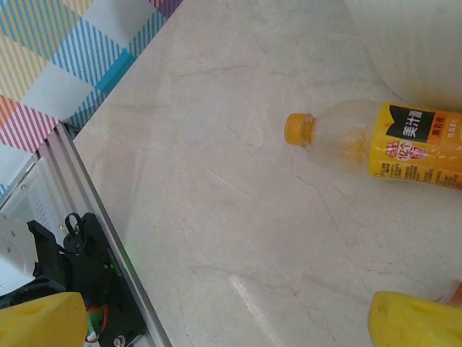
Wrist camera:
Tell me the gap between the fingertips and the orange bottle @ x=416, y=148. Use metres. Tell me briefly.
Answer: About 0.207 metres straight-line.
